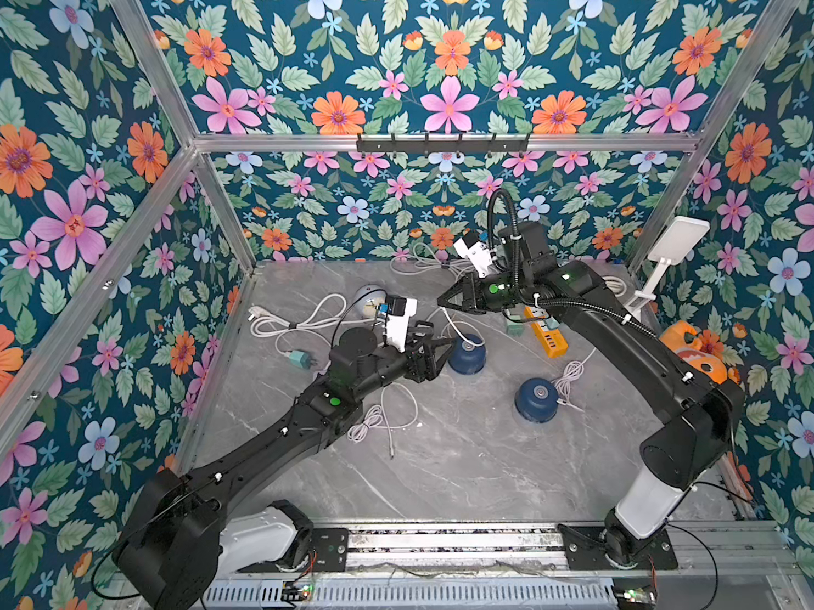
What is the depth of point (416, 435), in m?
0.897
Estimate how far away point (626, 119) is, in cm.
92.6
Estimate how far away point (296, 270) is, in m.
1.220
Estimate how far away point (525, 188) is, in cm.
106.7
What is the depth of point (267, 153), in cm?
98.1
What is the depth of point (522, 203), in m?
1.104
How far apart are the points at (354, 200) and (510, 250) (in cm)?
61.0
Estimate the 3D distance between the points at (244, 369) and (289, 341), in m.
0.126
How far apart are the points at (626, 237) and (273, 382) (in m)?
1.074
